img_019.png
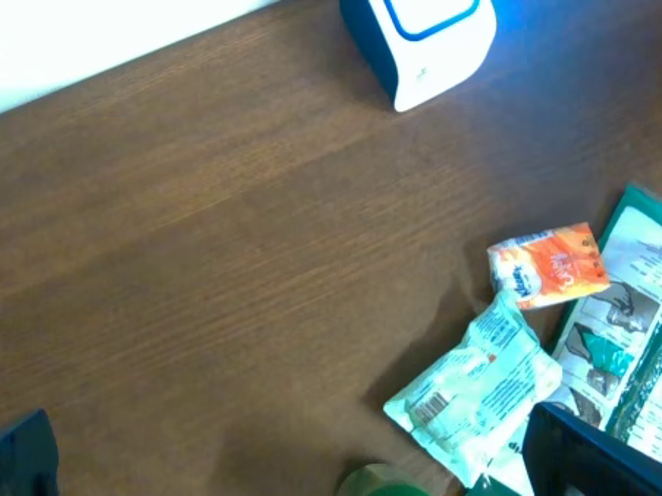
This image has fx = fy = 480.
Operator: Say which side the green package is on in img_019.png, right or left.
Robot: Right.
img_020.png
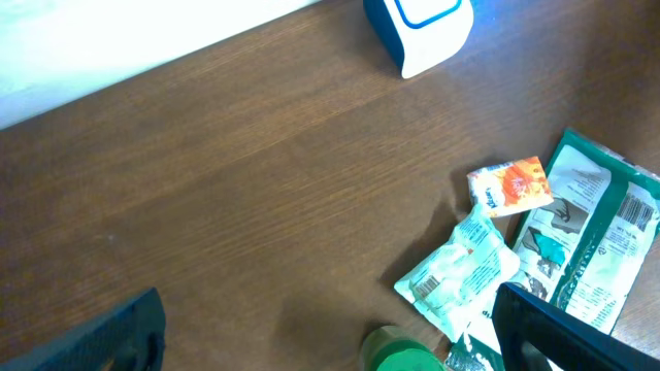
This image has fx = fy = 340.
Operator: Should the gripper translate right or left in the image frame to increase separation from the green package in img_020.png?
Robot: Left.
